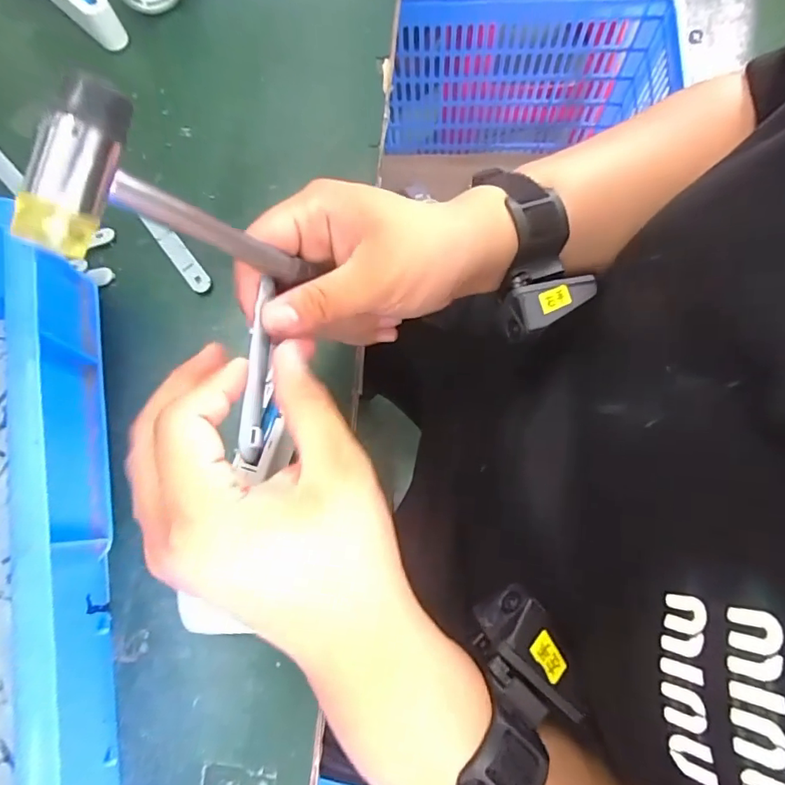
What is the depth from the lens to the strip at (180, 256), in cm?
38.5
